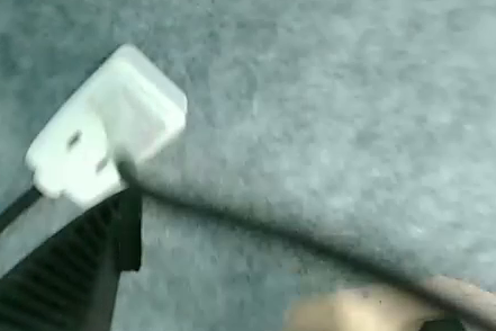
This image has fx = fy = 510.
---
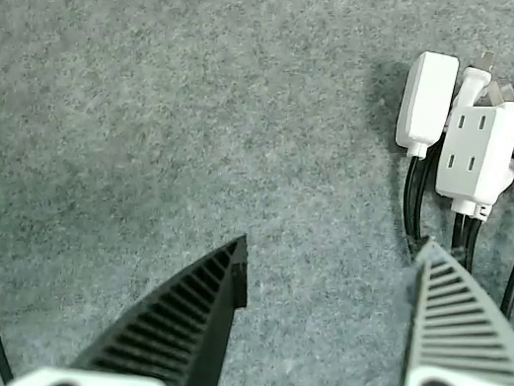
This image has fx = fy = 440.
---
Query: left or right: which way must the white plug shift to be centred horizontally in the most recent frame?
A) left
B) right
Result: A) left
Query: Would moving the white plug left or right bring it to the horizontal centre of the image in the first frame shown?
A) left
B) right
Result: B) right
